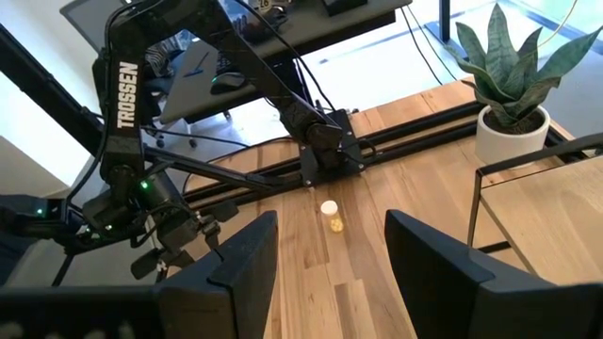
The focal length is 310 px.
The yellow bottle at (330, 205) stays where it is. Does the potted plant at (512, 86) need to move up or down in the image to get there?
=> Down.
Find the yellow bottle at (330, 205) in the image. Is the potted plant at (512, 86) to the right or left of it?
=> Right.
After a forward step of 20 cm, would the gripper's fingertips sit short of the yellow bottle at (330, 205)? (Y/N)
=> Y.
